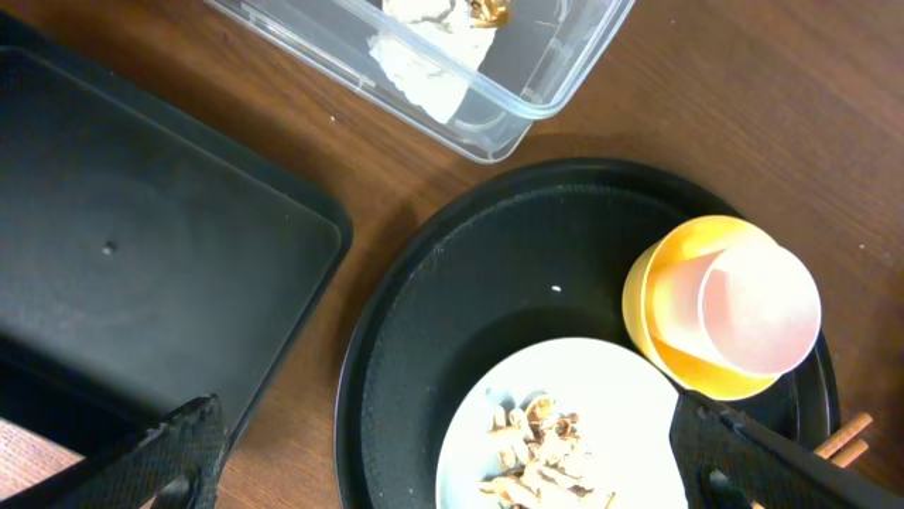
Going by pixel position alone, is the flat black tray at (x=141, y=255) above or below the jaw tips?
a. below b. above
b
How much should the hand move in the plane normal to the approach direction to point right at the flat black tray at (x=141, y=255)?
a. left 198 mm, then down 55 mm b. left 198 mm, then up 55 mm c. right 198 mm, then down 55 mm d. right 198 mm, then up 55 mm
a
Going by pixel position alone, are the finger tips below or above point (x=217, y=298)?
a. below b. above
a
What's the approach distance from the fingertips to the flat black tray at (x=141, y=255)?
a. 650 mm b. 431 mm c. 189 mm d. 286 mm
c
